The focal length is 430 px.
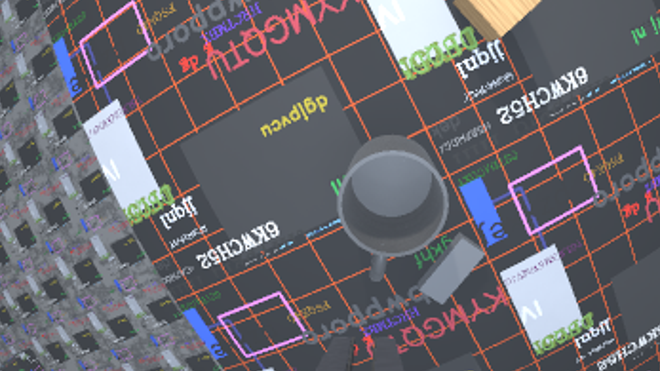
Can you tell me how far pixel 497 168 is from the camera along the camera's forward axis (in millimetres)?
366

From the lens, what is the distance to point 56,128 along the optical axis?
1.198 metres

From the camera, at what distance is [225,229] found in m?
0.414

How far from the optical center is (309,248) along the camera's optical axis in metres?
0.407

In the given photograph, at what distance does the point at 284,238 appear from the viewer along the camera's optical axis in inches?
16.04

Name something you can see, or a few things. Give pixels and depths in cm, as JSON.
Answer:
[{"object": "mug", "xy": [392, 200], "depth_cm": 38.1}, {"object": "block", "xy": [451, 269], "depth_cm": 37.8}]

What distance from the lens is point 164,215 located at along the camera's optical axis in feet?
1.378

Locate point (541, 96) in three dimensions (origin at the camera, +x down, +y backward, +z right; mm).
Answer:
(-77, -346, 186)

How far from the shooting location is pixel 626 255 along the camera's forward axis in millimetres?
370

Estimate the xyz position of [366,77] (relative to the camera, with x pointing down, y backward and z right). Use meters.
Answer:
(-0.093, -0.363, 0.030)

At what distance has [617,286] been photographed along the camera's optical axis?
1.242ft
